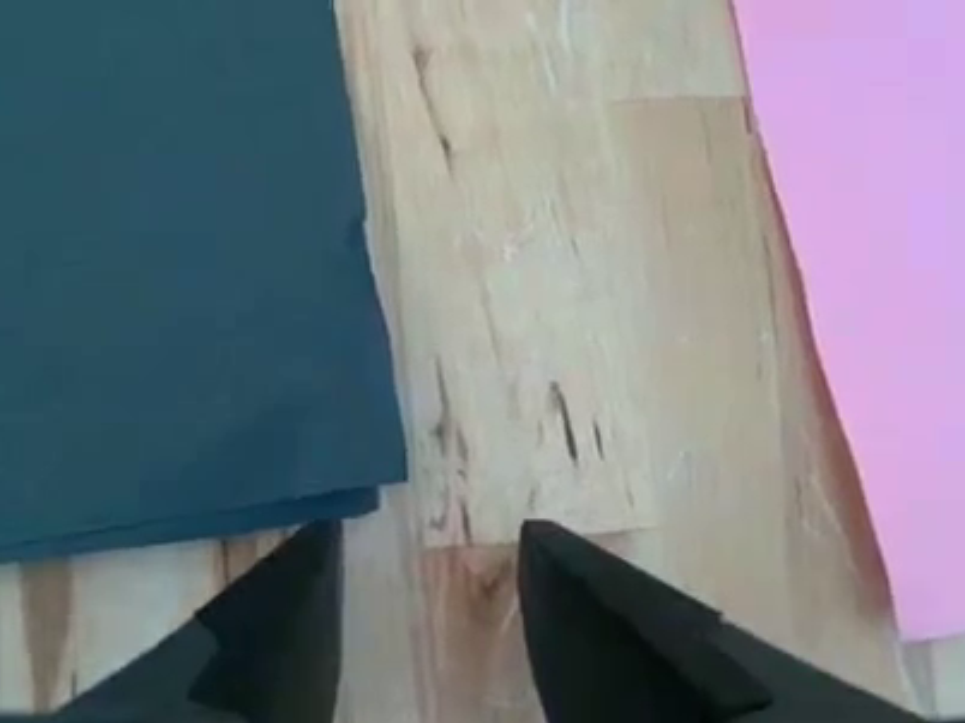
Q: Shift the hand to face the pink sheet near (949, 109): how much over and up or down, in centimetres? Return JSON. Count right and down as positive.
A: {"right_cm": 10.7, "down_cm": -6.3}
Q: How far away from the viewer does the pink sheet sit, in centimetres? Return JSON.
A: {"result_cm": 15.5}
